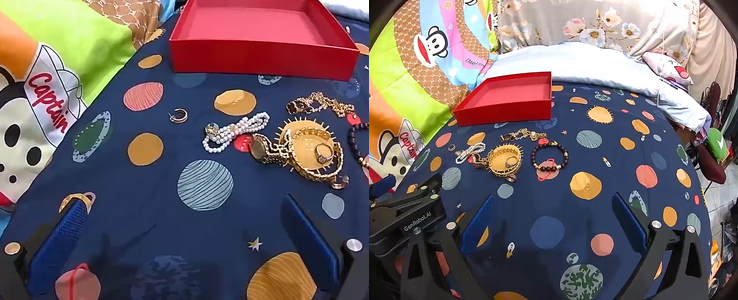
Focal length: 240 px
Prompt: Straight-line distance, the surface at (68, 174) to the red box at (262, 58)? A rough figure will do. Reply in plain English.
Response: Straight-line distance, the surface at (68, 174) to the red box at (262, 58): 25 centimeters.

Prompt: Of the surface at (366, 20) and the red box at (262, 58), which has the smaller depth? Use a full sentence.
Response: Looking at the surface at (366, 20) and the red box at (262, 58), what sits nearer the lens is the red box at (262, 58).

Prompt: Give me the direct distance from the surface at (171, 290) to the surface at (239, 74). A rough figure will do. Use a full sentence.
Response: The actual distance between the surface at (171, 290) and the surface at (239, 74) is close to 25 centimeters.

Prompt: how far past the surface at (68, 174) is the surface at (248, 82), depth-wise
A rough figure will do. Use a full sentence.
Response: The difference in camera distance, the surface at (248, 82) minus the surface at (68, 174), is 5 centimeters.

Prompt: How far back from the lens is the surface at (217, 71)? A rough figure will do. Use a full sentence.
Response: The camera sees the surface at (217, 71) at a depth of 28 centimeters.

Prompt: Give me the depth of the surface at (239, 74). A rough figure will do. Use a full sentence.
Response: The estimated depth of the surface at (239, 74) from the camera is 28 centimeters.

